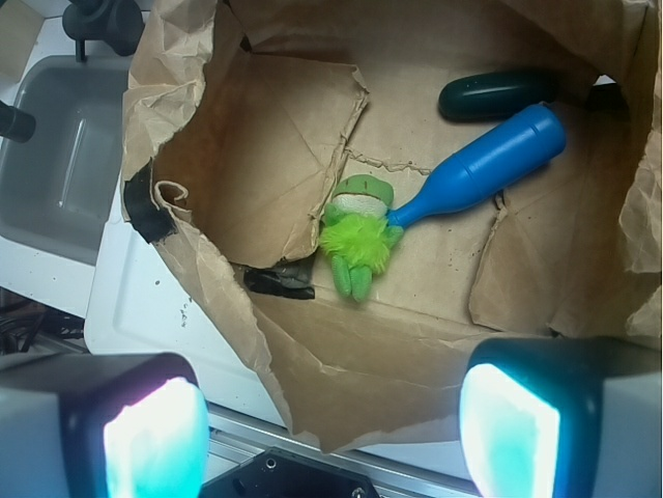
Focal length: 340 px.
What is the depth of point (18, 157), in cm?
32.8
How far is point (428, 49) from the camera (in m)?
0.223
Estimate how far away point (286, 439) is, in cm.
23.1
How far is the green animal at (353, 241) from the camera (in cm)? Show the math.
Real size ~ 6.8 cm
Edges: (333, 282), (383, 181)
Apparent size = sqrt((383 - 333)**2 + (282 - 181)**2) = 113 px
Depth = focal length * real size / apparent size = 340 * 6.8 / 113 = 20.5 cm
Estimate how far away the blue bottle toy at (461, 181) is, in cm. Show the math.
Real size ~ 10.7 cm
Edges: (393, 225), (557, 121)
Apparent size = sqrt((557 - 393)**2 + (225 - 121)**2) = 194 px
Depth = focal length * real size / apparent size = 340 * 10.7 / 194 = 18.8 cm
